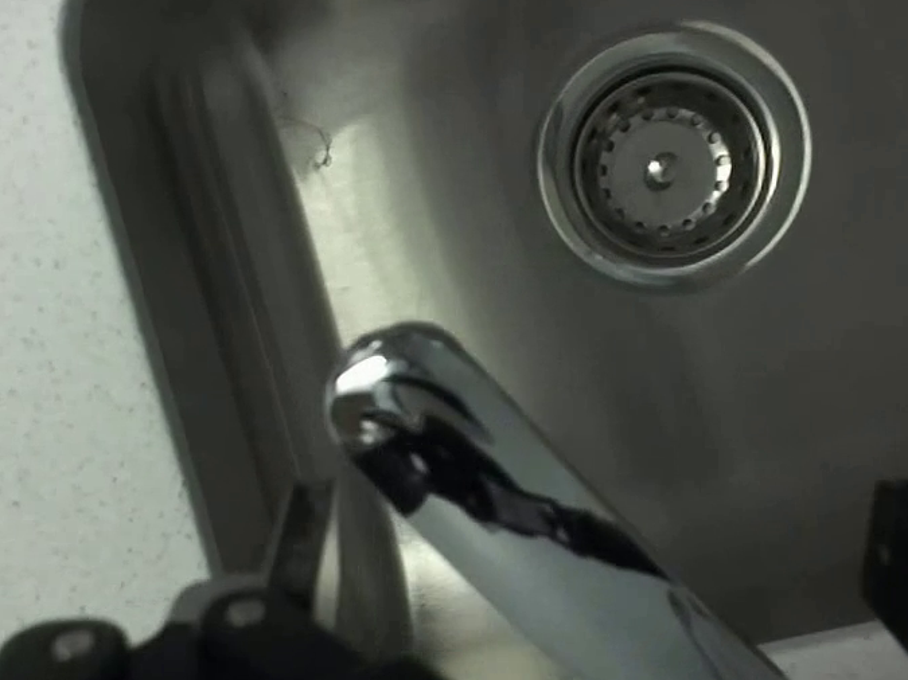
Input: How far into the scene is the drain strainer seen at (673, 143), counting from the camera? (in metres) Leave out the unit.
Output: 0.445
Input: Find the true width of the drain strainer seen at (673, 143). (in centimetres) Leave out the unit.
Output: 11.5
